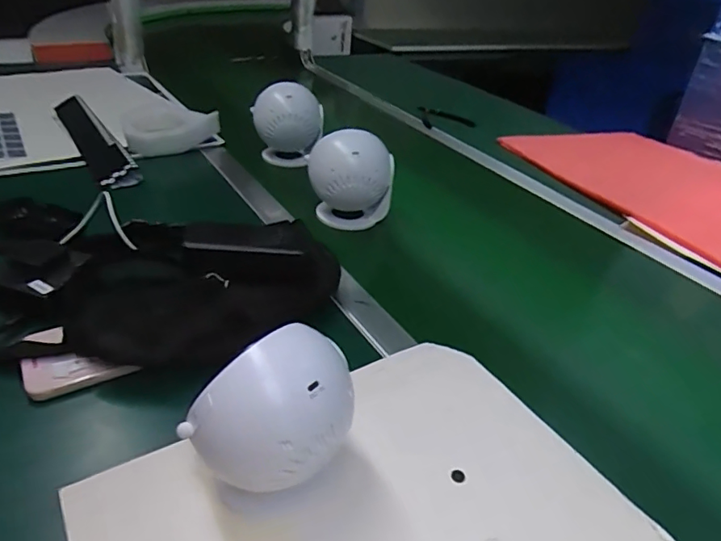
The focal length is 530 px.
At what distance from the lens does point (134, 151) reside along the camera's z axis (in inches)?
33.14

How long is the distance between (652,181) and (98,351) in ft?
3.529

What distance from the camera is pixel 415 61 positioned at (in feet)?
6.711

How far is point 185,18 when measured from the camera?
2167 millimetres

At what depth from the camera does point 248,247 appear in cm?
55.0

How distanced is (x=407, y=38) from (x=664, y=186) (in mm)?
1554

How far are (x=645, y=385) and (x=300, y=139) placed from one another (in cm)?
89.0

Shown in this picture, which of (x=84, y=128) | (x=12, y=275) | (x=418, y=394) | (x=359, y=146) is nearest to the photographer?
(x=418, y=394)

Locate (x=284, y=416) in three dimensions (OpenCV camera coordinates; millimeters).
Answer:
(-44, 84, 304)

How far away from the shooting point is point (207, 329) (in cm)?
48.9

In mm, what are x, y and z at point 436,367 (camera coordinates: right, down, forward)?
(68, 87, 472)

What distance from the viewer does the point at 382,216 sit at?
736 mm

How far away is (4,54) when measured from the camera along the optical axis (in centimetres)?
132.5

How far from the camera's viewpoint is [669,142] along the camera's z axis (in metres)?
1.124

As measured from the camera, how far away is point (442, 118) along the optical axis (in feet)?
3.879

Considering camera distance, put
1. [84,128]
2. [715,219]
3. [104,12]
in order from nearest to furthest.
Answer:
[84,128]
[715,219]
[104,12]

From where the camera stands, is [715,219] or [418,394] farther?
[715,219]

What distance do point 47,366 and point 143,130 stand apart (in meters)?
0.526

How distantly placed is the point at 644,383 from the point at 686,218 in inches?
14.21

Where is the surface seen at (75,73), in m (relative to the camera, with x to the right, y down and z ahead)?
(-0.632, -0.437, 1.168)

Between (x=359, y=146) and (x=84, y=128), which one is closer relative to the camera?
(x=359, y=146)

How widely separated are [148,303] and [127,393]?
0.097 metres
